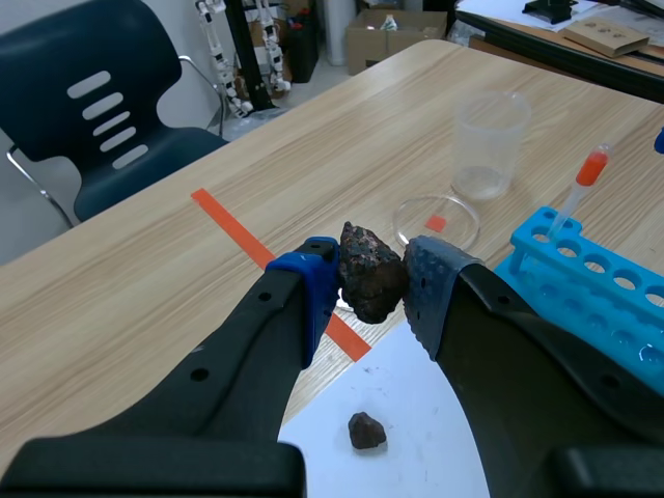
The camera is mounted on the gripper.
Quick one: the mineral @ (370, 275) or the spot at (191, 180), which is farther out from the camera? The spot at (191, 180) is further away.
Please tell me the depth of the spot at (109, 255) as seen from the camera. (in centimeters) Somewhere near 47.3 centimeters.
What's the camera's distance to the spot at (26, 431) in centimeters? That's 34.4 centimeters.
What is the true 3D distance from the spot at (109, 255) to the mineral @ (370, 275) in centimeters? Close to 43.5 centimeters.
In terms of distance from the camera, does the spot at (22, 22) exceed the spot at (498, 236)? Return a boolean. True
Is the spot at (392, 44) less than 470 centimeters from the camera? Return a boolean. True
